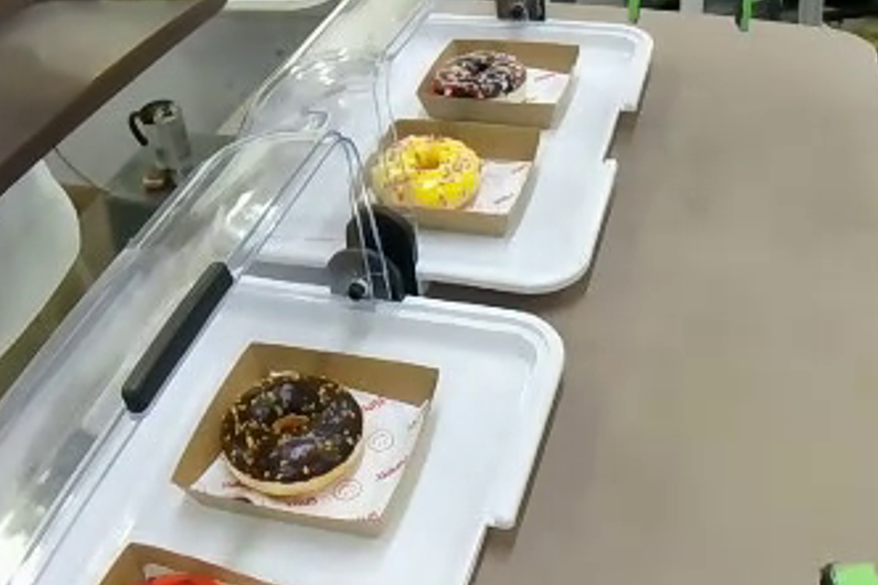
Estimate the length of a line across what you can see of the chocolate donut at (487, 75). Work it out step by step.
Real size ~ 9.2 cm
Opposite edges: (435, 75), (524, 75)
Size in the image = 524 - 435 = 89 px
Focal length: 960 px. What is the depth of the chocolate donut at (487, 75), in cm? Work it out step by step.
Distance from the camera = focal length * real size / size in the image = 960 * 9.2 / 89 = 99.2 cm
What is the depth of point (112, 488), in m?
0.587
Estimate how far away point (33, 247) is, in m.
0.772
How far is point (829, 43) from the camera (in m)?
1.121
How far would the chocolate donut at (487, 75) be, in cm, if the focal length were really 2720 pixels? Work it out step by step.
Distance from the camera = focal length * real size / size in the image = 2720 * 9.2 / 89 = 281.2 cm
